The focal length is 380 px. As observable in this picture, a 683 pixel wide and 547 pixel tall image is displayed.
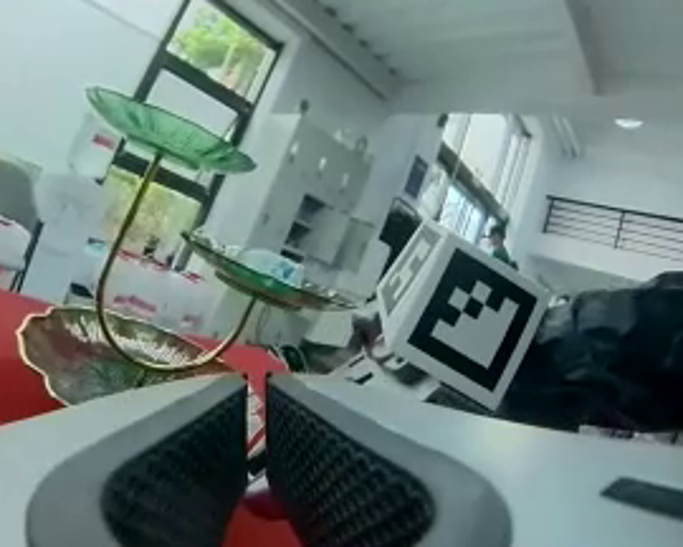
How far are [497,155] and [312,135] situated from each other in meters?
3.851

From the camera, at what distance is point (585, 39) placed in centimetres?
202.8

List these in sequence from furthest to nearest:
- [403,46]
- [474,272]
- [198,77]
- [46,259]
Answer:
1. [403,46]
2. [198,77]
3. [46,259]
4. [474,272]

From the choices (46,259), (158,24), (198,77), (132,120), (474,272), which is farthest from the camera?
(198,77)

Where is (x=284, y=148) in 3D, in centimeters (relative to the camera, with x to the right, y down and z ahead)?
(-39.2, -88.7, 259.8)

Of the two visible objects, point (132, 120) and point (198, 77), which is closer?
point (132, 120)

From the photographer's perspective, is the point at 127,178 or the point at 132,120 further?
the point at 127,178

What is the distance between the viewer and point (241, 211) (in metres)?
2.746

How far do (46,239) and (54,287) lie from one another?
30.2 centimetres

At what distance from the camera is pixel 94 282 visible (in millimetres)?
2207

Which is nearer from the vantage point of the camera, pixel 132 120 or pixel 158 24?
pixel 132 120

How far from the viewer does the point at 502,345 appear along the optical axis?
0.195 metres

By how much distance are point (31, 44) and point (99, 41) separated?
1.616ft

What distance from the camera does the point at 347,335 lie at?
11.658ft

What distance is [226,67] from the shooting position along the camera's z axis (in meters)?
2.744

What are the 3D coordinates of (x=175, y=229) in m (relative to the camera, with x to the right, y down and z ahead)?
(-1.360, -0.333, 2.952)

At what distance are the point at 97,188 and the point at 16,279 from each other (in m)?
0.690

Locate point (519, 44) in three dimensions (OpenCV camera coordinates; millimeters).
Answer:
(1419, -1628, 2491)

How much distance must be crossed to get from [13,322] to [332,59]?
342.1 centimetres

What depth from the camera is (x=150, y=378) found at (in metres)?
0.381

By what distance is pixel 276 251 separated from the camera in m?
2.835

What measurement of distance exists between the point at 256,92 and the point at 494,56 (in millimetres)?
2049

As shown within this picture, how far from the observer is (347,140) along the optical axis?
3.112m
